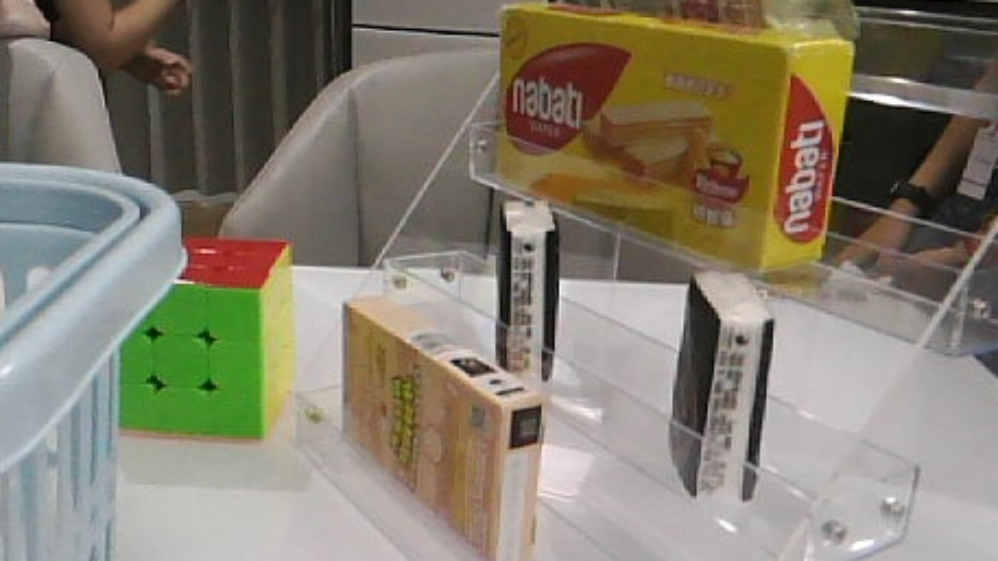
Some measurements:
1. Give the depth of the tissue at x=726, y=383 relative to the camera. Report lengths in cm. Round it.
~39 cm
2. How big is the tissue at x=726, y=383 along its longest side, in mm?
~82 mm
